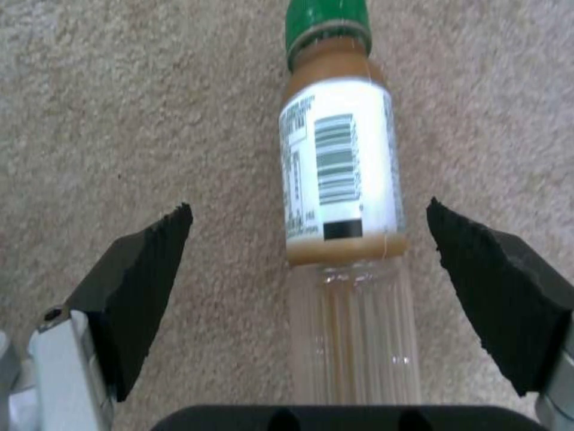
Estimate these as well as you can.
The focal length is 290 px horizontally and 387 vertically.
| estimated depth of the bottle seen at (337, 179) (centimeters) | 10.5 |
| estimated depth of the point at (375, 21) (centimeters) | 16.6 |
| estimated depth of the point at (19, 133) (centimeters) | 15.1 |
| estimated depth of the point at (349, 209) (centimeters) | 10.4 |
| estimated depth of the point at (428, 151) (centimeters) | 15.9 |
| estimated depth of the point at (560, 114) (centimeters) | 16.3 |
